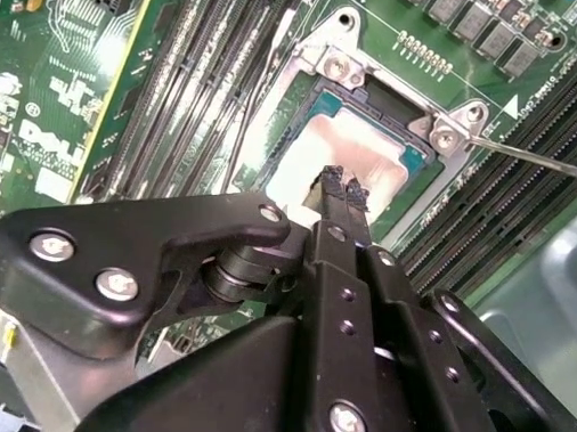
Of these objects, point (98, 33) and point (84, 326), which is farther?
point (98, 33)

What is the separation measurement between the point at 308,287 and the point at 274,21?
97 millimetres

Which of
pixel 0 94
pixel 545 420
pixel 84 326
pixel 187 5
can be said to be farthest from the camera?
pixel 0 94

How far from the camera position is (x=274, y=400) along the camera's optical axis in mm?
67

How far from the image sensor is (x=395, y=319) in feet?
0.321

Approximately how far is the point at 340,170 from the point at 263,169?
0.030m

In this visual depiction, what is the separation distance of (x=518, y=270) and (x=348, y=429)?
0.525 feet

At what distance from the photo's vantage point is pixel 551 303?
17.1cm

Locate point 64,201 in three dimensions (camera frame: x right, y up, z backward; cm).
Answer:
(-9.5, 0.6, -19.3)

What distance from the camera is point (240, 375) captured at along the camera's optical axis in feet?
0.224

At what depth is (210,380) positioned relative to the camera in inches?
2.55

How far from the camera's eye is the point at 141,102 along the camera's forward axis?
6.42 inches

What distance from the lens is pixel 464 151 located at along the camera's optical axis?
0.544ft

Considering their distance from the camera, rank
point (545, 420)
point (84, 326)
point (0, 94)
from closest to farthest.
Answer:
1. point (84, 326)
2. point (545, 420)
3. point (0, 94)

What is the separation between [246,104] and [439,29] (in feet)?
0.227

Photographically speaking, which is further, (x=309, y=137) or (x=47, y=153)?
(x=47, y=153)

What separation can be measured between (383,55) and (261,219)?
0.264 feet

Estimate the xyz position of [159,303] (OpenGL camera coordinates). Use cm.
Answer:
(-2.7, -1.9, -9.6)

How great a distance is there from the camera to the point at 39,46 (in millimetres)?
161

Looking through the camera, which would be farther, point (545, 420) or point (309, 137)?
point (309, 137)

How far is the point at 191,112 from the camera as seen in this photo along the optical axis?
166 millimetres

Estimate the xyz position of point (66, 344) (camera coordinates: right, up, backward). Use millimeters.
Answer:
(-33, -19, -67)

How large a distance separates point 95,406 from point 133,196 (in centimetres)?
13.2
